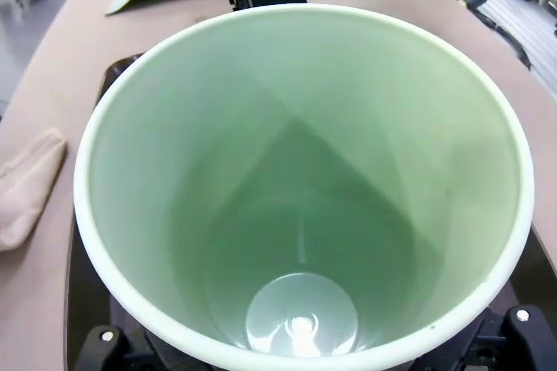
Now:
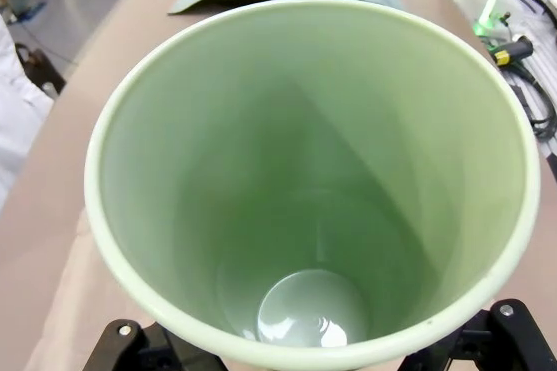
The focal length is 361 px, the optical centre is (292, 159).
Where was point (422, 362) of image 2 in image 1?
on the gripper
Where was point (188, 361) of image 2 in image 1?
on the gripper
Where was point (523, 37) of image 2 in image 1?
out of view
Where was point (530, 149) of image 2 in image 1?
on the gripper
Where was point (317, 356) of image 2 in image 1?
on the gripper
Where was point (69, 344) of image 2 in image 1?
out of view
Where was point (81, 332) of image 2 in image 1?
out of view
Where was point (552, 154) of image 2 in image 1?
hidden
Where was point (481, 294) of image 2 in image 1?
on the gripper
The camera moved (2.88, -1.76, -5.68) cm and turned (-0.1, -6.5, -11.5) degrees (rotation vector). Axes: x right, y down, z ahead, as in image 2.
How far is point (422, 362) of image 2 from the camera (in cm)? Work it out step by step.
Match in image 1: it moves with the camera, so can't triangulate
Estimated depth ≈ 7.9 cm
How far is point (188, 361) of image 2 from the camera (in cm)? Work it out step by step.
Match in image 1: it moves with the camera, so can't triangulate
Estimated depth ≈ 8.3 cm
